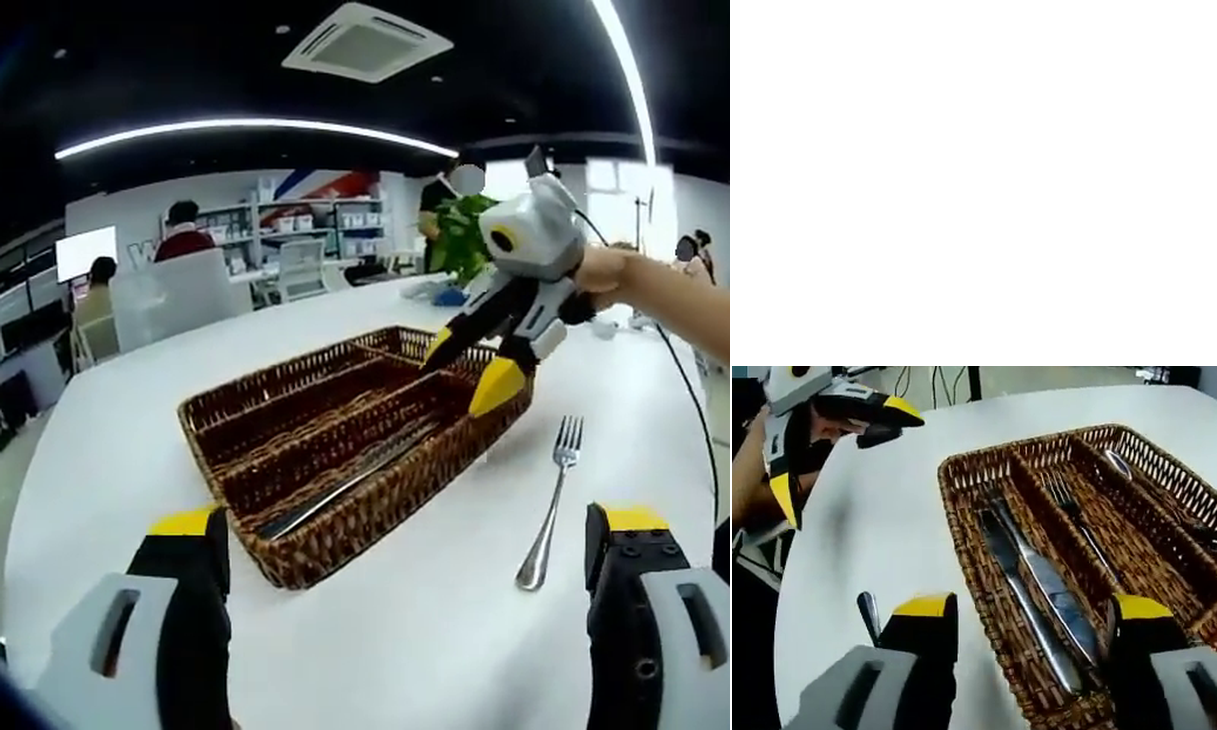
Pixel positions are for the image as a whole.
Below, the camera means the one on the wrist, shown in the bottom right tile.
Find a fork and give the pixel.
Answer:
[1079, 524]

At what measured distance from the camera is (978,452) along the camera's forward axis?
0.256 metres

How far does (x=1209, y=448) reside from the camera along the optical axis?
0.274m

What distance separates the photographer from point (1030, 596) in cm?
19.3

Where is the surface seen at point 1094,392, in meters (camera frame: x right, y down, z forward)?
(0.295, -0.388, 0.484)

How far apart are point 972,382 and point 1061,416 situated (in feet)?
1.234

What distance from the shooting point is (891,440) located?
16.96 inches

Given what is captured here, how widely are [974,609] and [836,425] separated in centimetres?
24.3

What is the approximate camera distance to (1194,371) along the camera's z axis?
1.575 metres

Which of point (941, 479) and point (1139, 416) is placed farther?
point (1139, 416)

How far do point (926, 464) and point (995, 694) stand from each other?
31.3 centimetres

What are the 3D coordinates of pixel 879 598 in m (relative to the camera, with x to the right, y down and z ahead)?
(-0.090, 0.051, 0.220)

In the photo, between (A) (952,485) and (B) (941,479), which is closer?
(B) (941,479)

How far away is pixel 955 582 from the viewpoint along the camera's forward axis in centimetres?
22.0

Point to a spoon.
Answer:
[1120, 466]

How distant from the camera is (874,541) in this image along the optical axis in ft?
0.876

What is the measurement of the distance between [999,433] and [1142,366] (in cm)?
457.8

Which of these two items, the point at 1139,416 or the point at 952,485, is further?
the point at 1139,416

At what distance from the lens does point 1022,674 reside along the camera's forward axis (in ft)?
0.511
